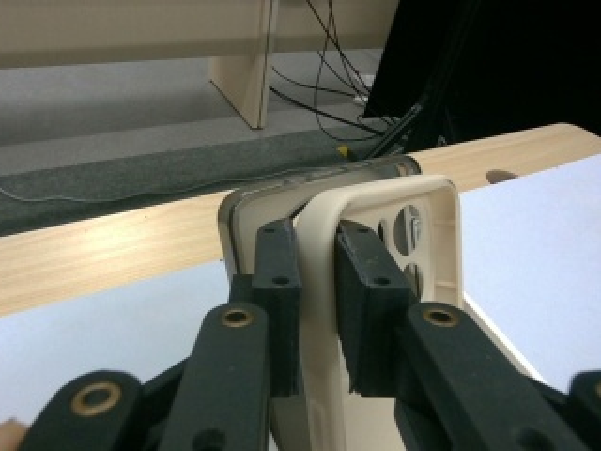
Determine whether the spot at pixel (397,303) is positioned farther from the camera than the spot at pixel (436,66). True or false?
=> False
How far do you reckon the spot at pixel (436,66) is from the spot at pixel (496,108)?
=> Around 24.3 centimeters
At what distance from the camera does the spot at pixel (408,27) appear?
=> Around 134.5 centimeters
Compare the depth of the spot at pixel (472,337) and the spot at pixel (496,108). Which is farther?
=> The spot at pixel (496,108)
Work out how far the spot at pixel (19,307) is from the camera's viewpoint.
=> Around 25.8 centimeters
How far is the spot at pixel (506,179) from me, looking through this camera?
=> Around 47.2 centimeters
